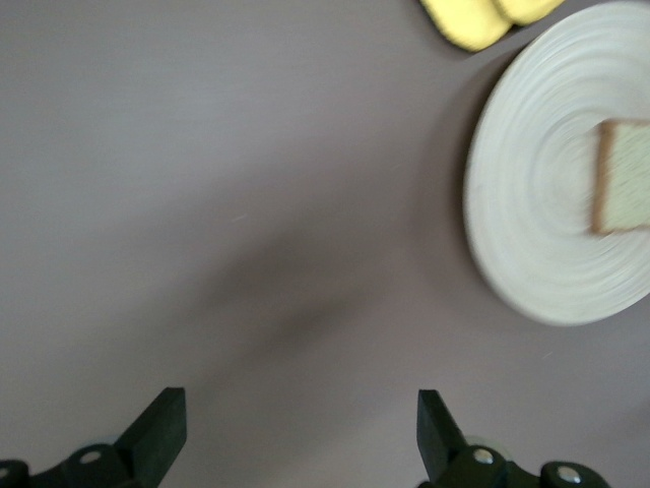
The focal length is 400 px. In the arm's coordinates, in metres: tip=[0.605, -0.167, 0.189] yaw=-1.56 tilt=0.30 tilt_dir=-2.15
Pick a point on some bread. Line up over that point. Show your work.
Bread: pixel (622, 202)
Going straight down, the gripper lands at: (261, 267)
Gap right in the image ≈ 0.375 m
Gap up in the image ≈ 0.038 m
Image right, in the arm's axes = (cos(yaw), sin(yaw)) = (cos(-1.56), sin(-1.56)) = (0.011, -1.000)
Image up, in the arm's axes = (-sin(yaw), cos(yaw)) = (1.000, 0.011)
Move = gap right × image right + gap up × image up = 0.375 × (0.011, -1.000) + 0.038 × (1.000, 0.011) = (0.042, -0.375) m
New position = tip + move = (0.605, -0.167) + (0.042, -0.375) = (0.647, -0.542) m
Length of the move = √(0.042² + (-0.375)²) = 0.377 m
Lined up before moving (within 0.02 m)? 0.377 ≥ 0.02, so no
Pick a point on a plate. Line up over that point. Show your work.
Plate: pixel (583, 75)
Going straight down, the gripper lands at: (261, 267)
Gap right in the image ≈ 0.314 m
Gap up in the image ≈ 0.162 m
Image right, in the arm's axes = (cos(yaw), sin(yaw)) = (cos(-1.56), sin(-1.56)) = (0.011, -1.000)
Image up, in the arm's axes = (-sin(yaw), cos(yaw)) = (1.000, 0.011)
Move = gap right × image right + gap up × image up = 0.314 × (0.011, -1.000) + 0.162 × (1.000, 0.011) = (0.165, -0.312) m
New position = tip + move = (0.605, -0.167) + (0.165, -0.312) = (0.770, -0.479) m
Length of the move = √(0.165² + (-0.312)²) = 0.353 m
Lined up before moving (within 0.02 m)? 0.353 ≥ 0.02, so no
